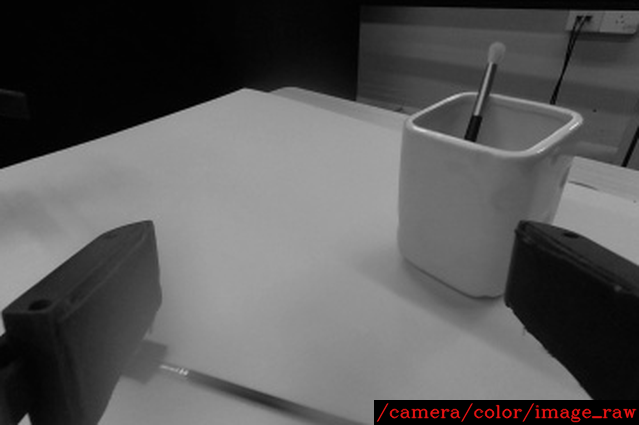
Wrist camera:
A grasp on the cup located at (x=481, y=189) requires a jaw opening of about 98 mm.
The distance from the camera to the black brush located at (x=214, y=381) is 225 mm.
